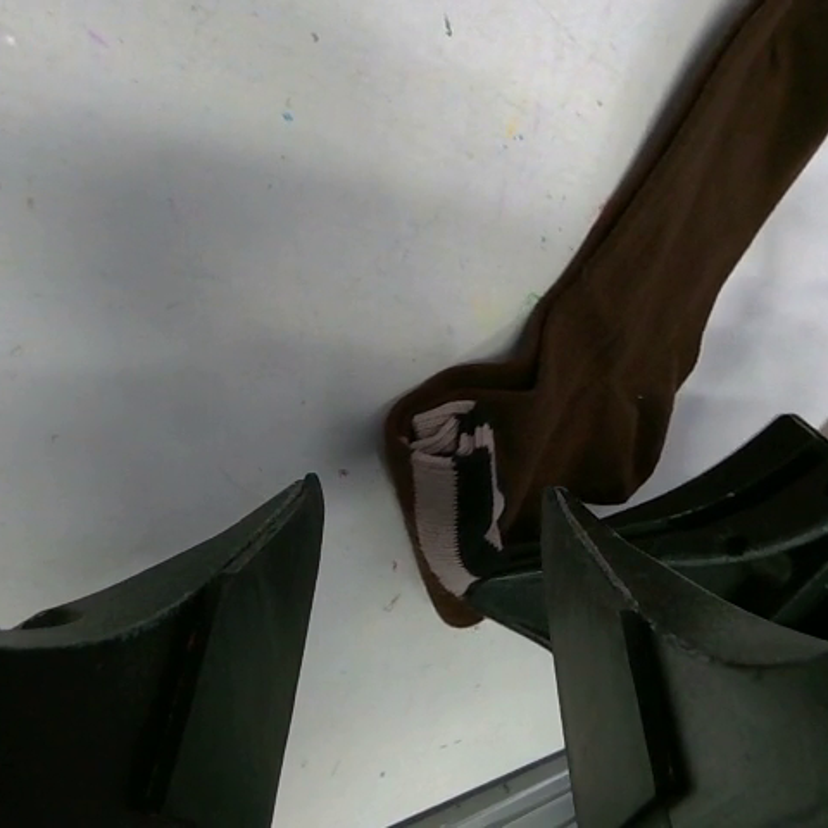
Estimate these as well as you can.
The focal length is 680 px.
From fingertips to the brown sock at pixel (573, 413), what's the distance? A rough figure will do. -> approx. 0.10 m
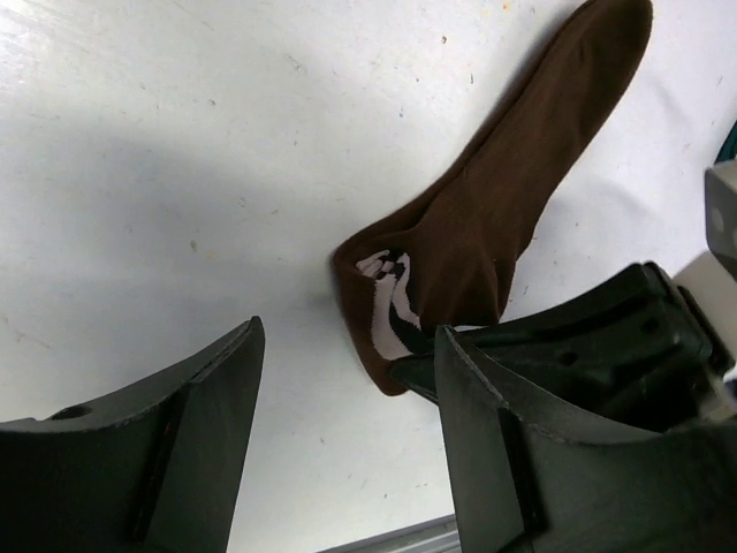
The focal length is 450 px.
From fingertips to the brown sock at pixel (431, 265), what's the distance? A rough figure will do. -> approx. 0.09 m
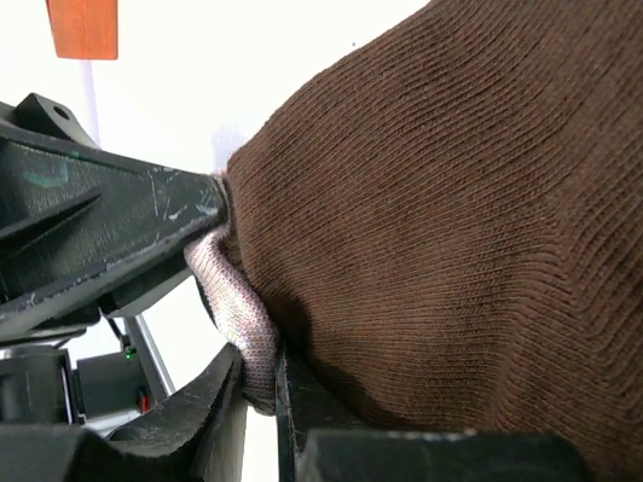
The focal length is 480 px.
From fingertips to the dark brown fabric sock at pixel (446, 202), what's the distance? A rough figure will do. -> approx. 0.08 m
